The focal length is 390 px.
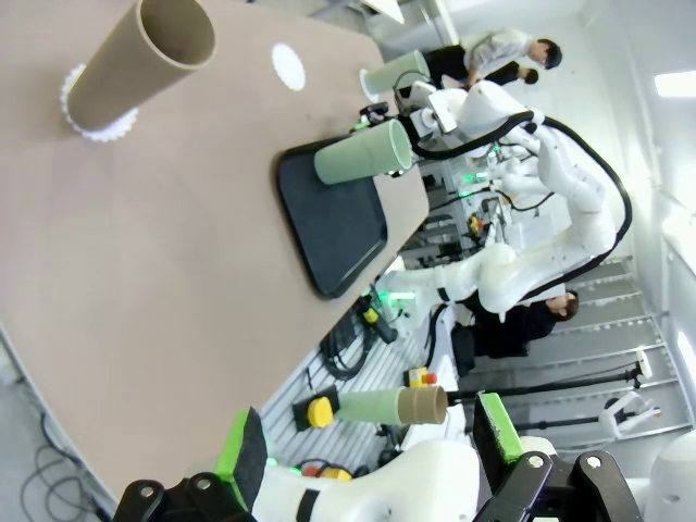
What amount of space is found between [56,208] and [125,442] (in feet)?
0.77

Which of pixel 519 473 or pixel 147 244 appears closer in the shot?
pixel 519 473

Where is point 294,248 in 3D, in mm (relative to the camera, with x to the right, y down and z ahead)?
(-84, -30, 613)

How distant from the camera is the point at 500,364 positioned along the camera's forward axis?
14.022 ft

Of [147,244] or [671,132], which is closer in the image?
[147,244]

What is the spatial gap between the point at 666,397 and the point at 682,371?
39.2 cm

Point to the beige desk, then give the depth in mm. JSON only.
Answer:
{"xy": [164, 262], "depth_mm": 405}

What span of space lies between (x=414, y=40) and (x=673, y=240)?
11.616ft

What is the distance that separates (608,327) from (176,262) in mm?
4859

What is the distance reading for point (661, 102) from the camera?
2655 millimetres

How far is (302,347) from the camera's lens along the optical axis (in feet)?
1.94

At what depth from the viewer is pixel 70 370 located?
0.945 feet

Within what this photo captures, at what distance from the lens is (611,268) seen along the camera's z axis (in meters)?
4.87

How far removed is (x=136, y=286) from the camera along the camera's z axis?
369 millimetres

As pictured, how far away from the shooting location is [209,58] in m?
0.28

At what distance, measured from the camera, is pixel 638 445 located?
2484 mm

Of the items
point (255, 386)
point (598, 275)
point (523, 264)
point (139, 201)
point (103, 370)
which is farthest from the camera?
point (598, 275)

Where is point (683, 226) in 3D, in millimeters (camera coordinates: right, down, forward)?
(3088, -375, 2684)
